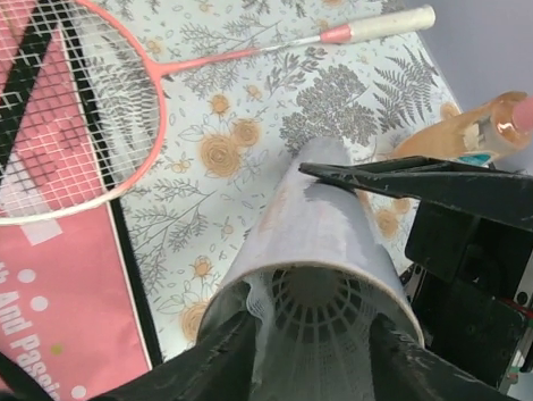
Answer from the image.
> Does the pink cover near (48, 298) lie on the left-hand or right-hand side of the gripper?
left
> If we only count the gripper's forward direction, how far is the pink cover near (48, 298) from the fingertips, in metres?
0.123
